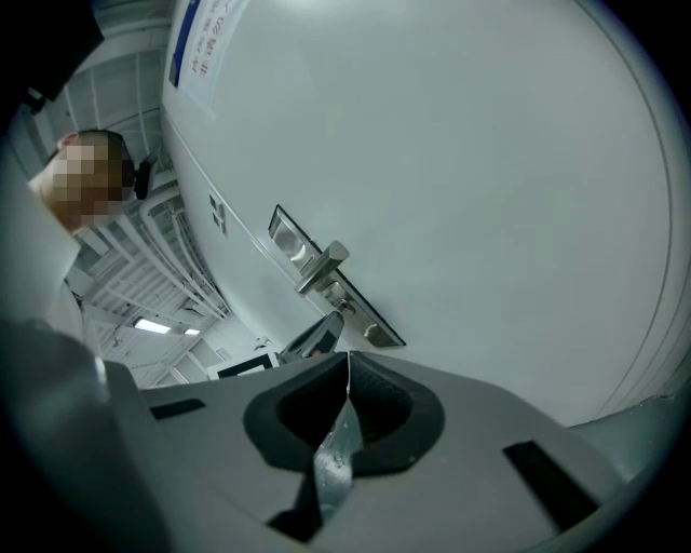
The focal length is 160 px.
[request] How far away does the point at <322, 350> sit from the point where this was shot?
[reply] About 8.1 inches.
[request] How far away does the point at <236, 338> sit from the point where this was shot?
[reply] About 132.1 inches.
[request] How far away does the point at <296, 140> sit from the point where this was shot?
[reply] About 6.7 inches.
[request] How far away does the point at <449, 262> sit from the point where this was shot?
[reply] About 6.4 inches.
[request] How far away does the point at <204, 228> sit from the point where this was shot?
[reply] About 32.2 inches.
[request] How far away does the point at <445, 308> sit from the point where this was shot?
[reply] About 7.8 inches.
